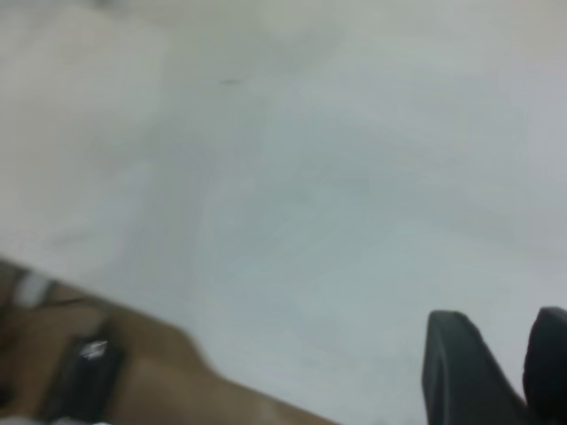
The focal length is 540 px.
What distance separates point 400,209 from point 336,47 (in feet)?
0.62

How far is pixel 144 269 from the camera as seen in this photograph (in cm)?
49.3

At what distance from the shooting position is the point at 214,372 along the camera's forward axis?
17.92 inches

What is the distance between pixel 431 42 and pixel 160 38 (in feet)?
0.93

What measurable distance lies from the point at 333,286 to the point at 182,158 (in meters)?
0.19

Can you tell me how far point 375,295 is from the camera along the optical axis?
0.47 m

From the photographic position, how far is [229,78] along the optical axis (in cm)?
55.9

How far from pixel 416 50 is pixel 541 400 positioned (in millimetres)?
485

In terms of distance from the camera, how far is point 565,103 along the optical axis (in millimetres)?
514

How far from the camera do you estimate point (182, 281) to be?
485 mm

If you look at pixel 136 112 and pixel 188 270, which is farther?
pixel 136 112

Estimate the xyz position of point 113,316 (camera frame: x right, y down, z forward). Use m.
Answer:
(-0.146, 0.088, 0.479)

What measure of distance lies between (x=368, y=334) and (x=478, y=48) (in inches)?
12.14

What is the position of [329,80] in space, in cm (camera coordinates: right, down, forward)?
(5.1, -13.9, 54.7)

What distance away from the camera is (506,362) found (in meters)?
0.44

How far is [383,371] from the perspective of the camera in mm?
444

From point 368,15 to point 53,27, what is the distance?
344 mm

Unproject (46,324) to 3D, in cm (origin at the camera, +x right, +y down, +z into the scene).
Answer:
(-20.5, 9.5, 48.1)

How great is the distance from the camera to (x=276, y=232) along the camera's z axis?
1.623 ft

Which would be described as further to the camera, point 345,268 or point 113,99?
point 113,99

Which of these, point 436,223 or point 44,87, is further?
point 44,87
